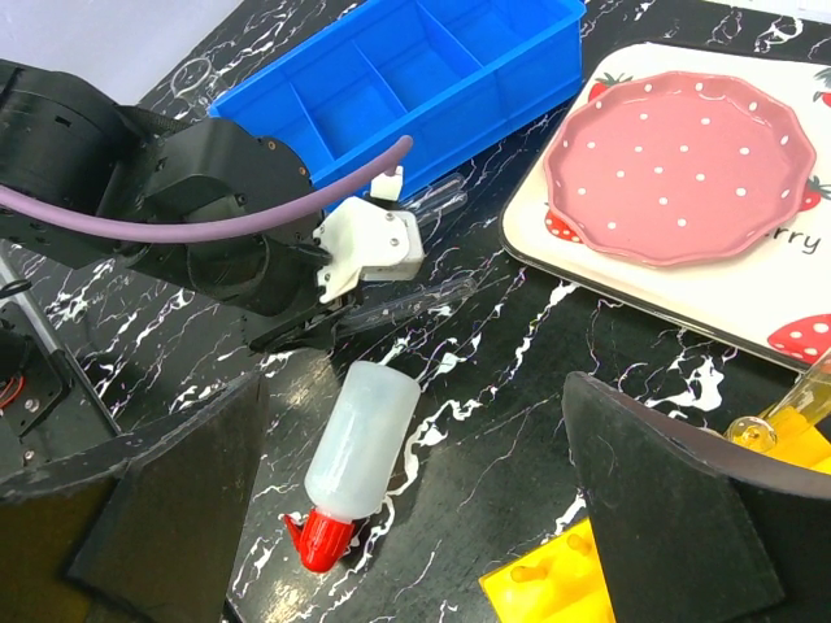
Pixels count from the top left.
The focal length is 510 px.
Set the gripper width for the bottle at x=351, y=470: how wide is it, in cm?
Roughly 5.6 centimetres.
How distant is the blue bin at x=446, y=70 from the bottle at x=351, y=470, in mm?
I get 449 millimetres.
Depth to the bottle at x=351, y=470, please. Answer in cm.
Depth: 35.3 centimetres.
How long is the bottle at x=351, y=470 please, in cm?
About 14.8 centimetres, I think.
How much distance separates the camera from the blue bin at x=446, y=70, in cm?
I'd say 57.1 centimetres.
